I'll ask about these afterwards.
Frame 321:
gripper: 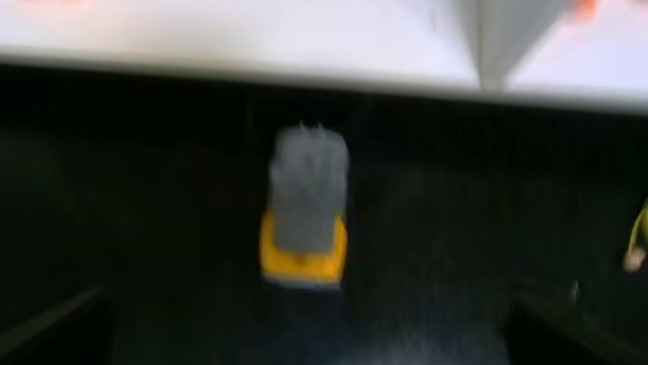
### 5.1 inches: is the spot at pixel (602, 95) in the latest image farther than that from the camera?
Yes.

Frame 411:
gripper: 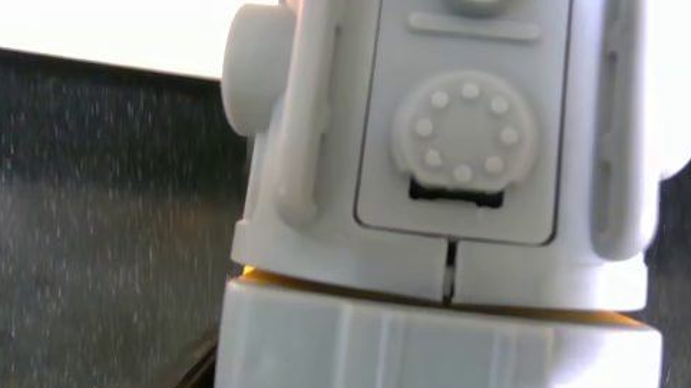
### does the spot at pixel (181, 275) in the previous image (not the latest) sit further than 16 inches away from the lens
No.

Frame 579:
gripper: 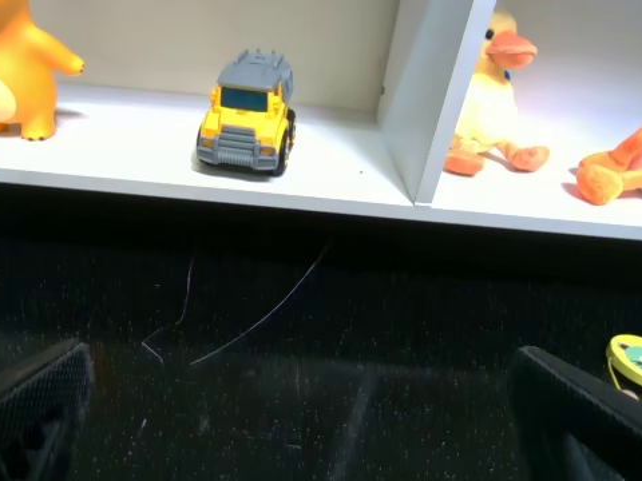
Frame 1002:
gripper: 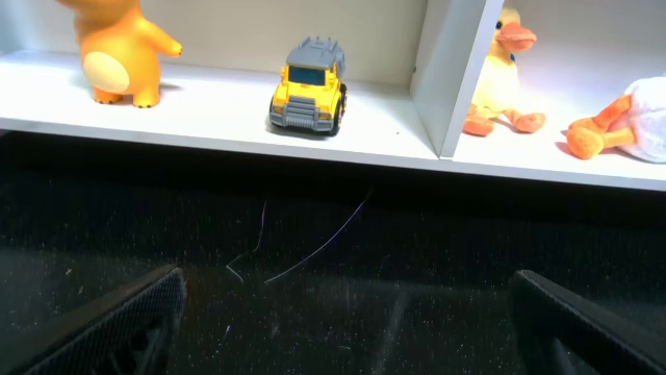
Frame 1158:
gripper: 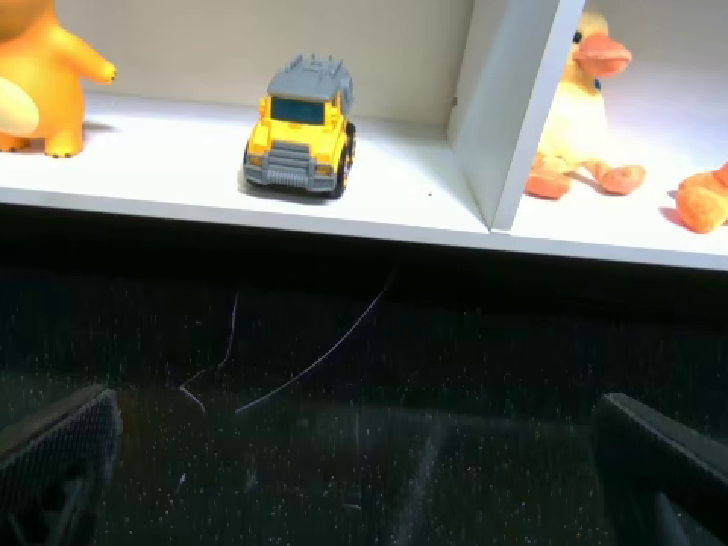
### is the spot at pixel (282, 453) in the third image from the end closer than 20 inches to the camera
Yes.

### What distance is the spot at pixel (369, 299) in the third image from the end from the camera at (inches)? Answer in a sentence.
I'd say 14.2 inches.

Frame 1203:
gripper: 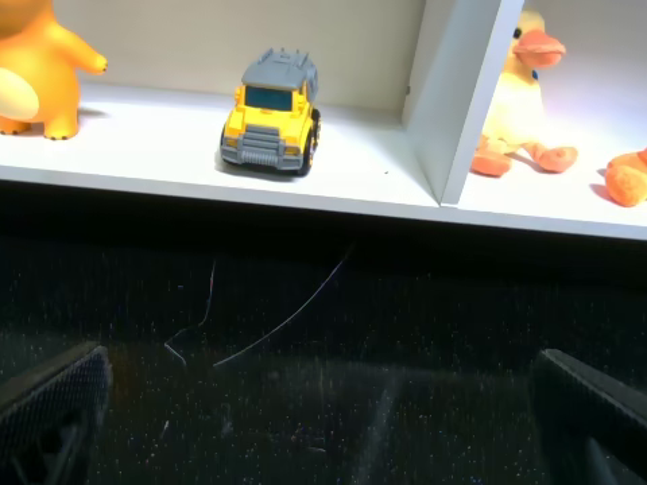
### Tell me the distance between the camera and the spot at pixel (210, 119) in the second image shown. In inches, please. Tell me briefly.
10.4 inches, roughly.

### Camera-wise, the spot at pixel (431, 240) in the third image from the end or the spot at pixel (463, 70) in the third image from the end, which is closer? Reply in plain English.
Going with the spot at pixel (463, 70) in the third image from the end.

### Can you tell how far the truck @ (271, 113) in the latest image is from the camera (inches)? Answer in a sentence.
I'd estimate 11.3 inches.

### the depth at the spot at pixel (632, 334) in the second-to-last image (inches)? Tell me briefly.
About 15.6 inches.

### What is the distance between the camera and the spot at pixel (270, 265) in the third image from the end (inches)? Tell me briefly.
Around 12.0 inches.

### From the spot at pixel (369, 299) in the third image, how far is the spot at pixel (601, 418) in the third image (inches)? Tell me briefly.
Around 11.3 inches.

